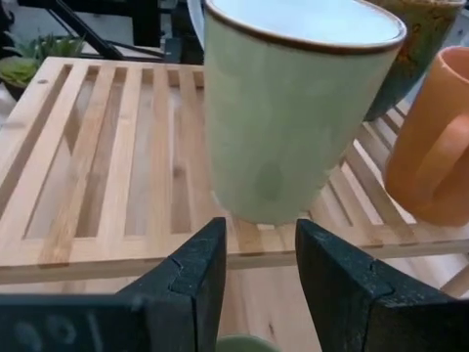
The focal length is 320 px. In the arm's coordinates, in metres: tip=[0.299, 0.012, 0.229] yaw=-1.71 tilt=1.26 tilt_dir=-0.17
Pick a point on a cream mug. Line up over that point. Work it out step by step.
Cream mug: pixel (292, 108)
Where the gripper would land: (236, 337)
Gap right in the picture ≈ 0.016 m
Gap up in the picture ≈ 0.061 m
Picture right, in the arm's axes = (cos(yaw), sin(yaw)) = (cos(-1.71), sin(-1.71)) = (-0.139, -0.990)
Picture up, in the arm's axes = (-sin(yaw), cos(yaw)) = (0.990, -0.139)
Move = gap right * picture right + gap up * picture up = 0.016 * (-0.139, -0.990) + 0.061 * (0.990, -0.139) = (0.058, -0.024) m
Target = tip + move = (0.299, 0.012) + (0.058, -0.024) = (0.357, -0.012) m
Length of the move = sqrt(0.058^2 + (-0.024)^2) = 0.063 m
Lined up already (within 0.02 m)? 0.063 >= 0.02, so no
